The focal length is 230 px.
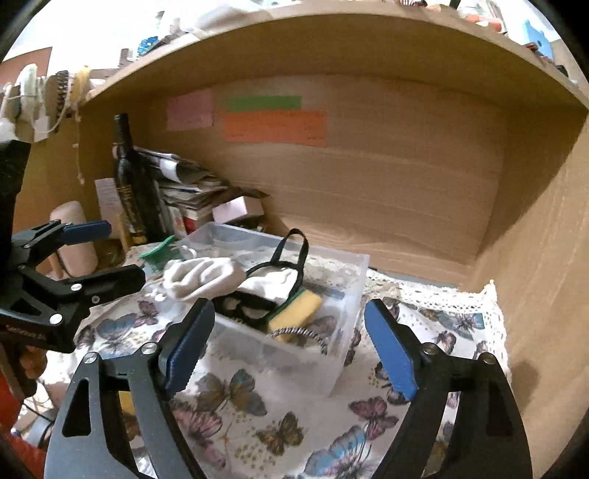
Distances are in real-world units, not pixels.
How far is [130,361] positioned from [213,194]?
37.7cm

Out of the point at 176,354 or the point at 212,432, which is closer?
the point at 176,354

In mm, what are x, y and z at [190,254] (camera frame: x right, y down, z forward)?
(-135, 13, 290)

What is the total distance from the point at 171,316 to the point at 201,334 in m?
0.22

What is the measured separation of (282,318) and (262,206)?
0.876 feet

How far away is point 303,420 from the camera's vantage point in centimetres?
16.9

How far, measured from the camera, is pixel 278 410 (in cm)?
17.8

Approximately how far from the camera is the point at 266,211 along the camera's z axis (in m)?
0.45

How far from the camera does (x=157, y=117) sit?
43.7cm

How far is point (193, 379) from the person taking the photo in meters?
0.20

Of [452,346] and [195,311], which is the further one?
[452,346]

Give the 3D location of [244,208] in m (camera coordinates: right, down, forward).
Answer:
(-0.078, -0.062, 0.383)

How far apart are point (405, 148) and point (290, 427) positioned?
398 mm

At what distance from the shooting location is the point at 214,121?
1.310 ft

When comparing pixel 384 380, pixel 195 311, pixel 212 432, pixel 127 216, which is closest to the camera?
pixel 195 311

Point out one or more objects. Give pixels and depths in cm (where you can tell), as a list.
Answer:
- black-white scrunchie (303,333)
- black strap (295,251): 31.6 cm
- clear plastic bin (353,295)
- dark bottle (133,184): 31.4 cm
- butterfly cloth (239,405): 17.9 cm
- white drawstring pouch (206,276): 21.2 cm

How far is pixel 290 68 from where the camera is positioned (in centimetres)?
26.8

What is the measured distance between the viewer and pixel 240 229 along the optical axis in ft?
1.10
